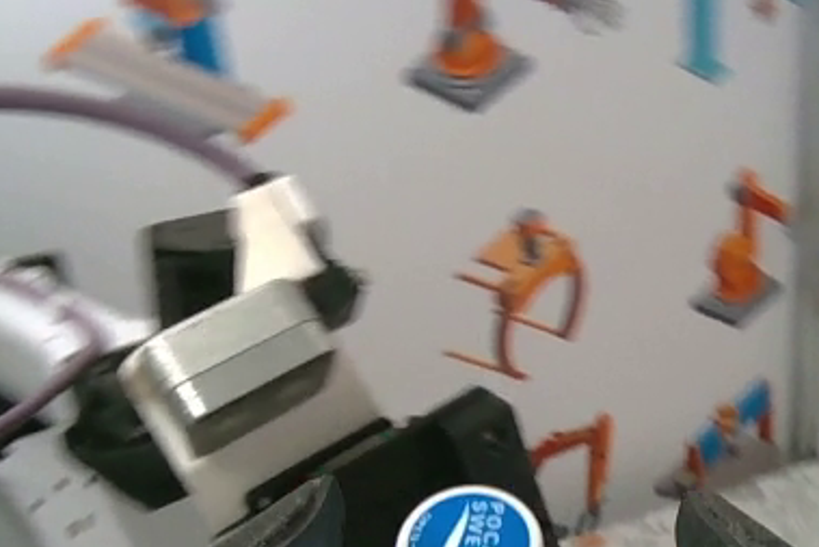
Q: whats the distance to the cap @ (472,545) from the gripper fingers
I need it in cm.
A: 2.2
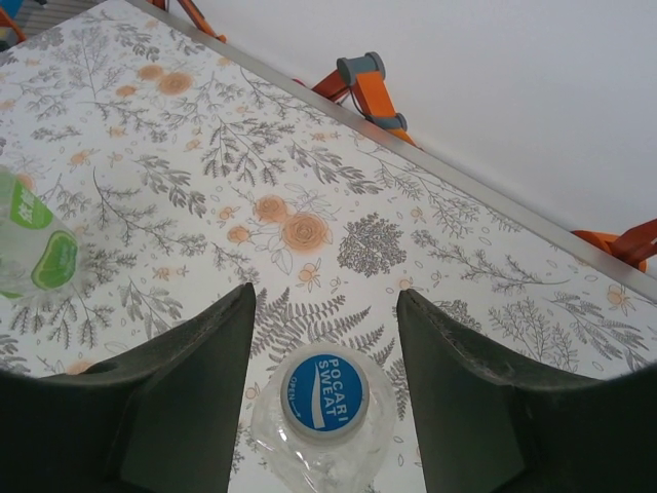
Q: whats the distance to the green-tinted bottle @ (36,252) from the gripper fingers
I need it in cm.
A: 23.8
